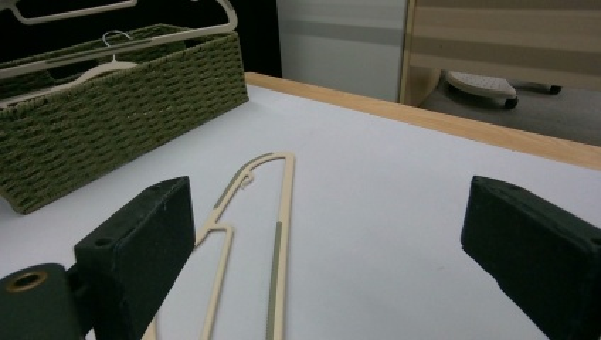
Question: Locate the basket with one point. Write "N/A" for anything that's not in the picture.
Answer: <121, 121>

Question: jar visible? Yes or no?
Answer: no

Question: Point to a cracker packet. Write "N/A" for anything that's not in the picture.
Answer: N/A

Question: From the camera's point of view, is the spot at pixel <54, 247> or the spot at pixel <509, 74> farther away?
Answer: the spot at pixel <509, 74>

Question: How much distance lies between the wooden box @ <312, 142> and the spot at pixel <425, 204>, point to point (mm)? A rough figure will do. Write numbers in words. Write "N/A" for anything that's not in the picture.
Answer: N/A

